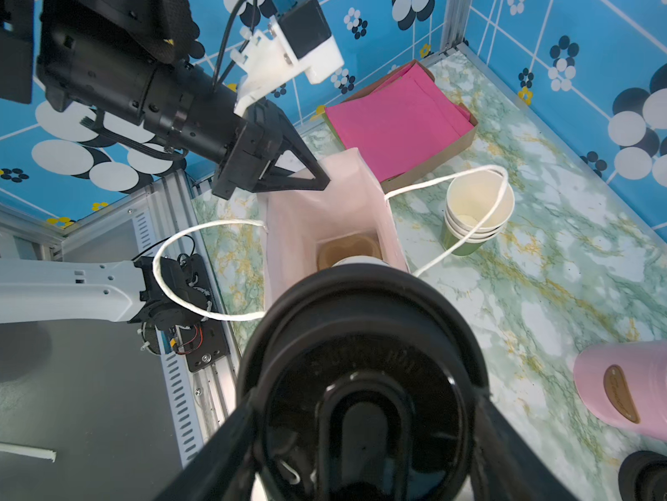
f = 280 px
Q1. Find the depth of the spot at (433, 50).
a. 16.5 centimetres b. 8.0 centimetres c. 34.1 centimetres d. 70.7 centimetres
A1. d

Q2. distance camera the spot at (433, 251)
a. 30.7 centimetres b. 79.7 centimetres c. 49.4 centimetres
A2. c

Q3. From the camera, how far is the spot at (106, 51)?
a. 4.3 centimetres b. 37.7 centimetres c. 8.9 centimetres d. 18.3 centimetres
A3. d

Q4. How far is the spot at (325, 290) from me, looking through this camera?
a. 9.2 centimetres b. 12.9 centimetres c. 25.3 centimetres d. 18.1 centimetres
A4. a

